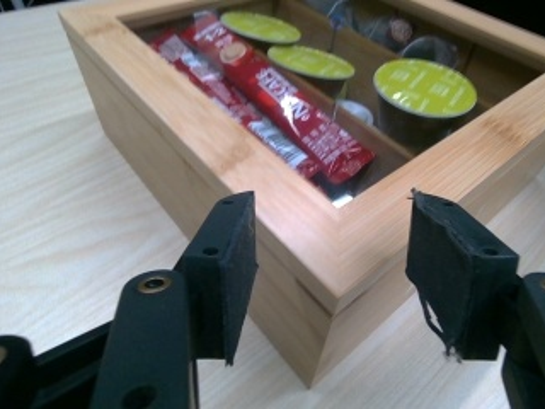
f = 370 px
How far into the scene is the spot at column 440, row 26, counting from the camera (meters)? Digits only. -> 0.254
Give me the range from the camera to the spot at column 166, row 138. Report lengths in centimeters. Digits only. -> 16.4
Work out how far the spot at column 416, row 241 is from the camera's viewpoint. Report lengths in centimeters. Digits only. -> 8.9
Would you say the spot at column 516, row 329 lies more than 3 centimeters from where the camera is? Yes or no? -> Yes
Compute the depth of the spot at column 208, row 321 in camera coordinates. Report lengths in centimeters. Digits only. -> 7.6
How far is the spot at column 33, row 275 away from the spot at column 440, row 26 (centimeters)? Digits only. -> 30.0
